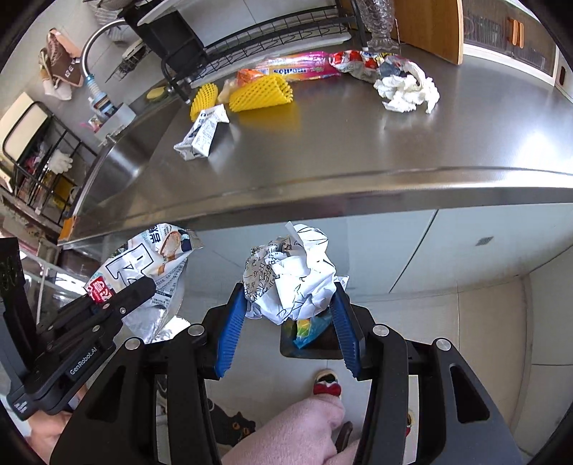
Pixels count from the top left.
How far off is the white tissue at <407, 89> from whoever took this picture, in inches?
In camera coordinates, the white tissue at <407, 89> has a depth of 7.0 inches.

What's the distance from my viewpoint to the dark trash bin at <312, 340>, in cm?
From where the picture was taken, the dark trash bin at <312, 340> is about 68.9 centimeters away.

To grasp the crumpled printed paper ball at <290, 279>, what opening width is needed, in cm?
The true width of the crumpled printed paper ball at <290, 279> is 4.8 centimeters.

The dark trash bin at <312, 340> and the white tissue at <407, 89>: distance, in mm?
Going straight from the dark trash bin at <312, 340> to the white tissue at <407, 89> covers 730 millimeters.

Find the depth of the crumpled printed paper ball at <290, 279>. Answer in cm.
The camera is separated from the crumpled printed paper ball at <290, 279> by 10.2 centimeters.

